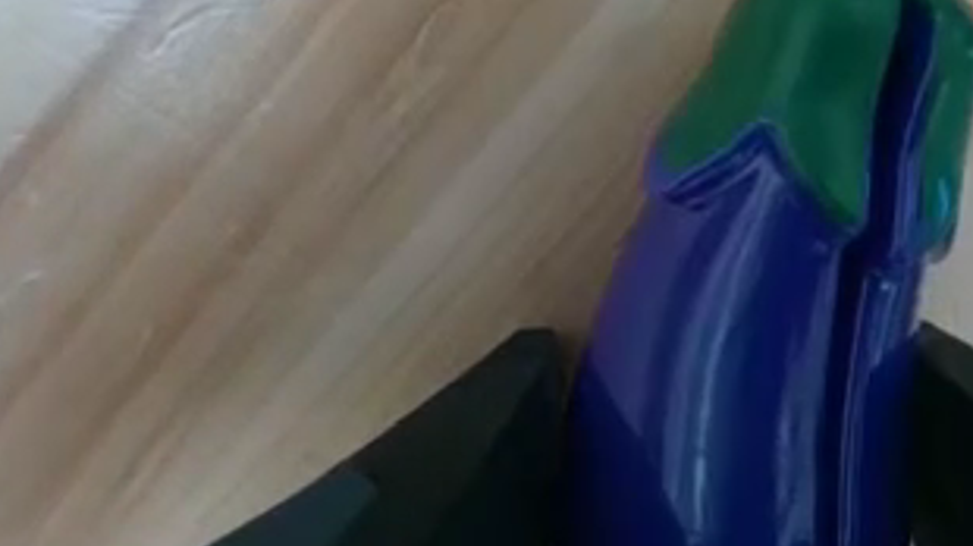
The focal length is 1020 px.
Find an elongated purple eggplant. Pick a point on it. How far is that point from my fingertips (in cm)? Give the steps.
Where the fingertips would meet: pixel (716, 373), depth ~ 11.0 cm
Elongated purple eggplant: pixel (732, 531), depth ~ 7.9 cm
Ahead = object depth - fingertip depth = 7.9 - 11.0 = -3.1 cm
Right of the fingertips ~ -0.2 cm
Down from the fingertips ~ 0.7 cm
Total distance = sqrt(ahead**2 + right**2 + down**2) = sqrt((-3.1)**2 + (-0.2)**2 + 0.7**2) = 3.2 cm
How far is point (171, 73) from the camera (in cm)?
9.0
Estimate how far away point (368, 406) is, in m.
0.101
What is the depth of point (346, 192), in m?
0.096
